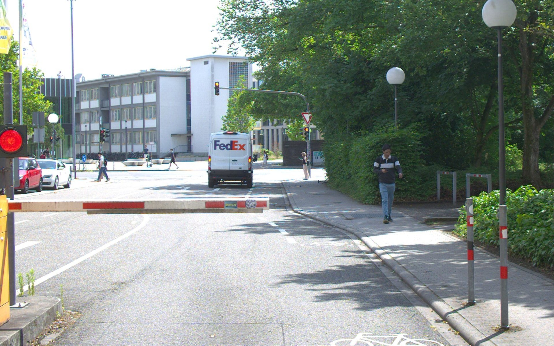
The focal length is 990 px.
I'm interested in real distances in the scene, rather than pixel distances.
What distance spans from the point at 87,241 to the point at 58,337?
30.5 feet

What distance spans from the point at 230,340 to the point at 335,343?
34.2 inches

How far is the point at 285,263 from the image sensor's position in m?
14.1

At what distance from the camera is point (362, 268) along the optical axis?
13.4m

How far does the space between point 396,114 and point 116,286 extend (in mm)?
23698

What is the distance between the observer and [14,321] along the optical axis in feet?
26.6

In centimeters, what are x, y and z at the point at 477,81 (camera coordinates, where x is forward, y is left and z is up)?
(2874, -589, 255)

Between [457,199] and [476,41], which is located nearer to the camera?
[476,41]

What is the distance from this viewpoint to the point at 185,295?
1077 cm

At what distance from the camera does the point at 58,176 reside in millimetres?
44537

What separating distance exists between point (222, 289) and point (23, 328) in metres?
3.58

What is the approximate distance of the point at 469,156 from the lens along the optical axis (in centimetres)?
3531

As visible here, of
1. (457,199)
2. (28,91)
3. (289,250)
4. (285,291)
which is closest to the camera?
(285,291)

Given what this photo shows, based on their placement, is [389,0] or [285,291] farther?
[389,0]

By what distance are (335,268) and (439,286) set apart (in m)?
2.49

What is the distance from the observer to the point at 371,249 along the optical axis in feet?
52.9

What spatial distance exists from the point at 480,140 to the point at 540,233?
22.8m

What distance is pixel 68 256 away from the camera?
1495cm

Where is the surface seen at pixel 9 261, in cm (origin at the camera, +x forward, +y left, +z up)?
(787, 212, -73)

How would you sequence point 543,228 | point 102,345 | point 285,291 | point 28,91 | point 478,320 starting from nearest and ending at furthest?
point 102,345 → point 478,320 → point 285,291 → point 543,228 → point 28,91

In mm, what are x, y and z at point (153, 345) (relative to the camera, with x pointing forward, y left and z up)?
(7929, 978, -1403)

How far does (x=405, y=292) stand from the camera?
11.1 meters

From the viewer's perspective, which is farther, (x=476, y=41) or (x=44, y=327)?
(x=476, y=41)
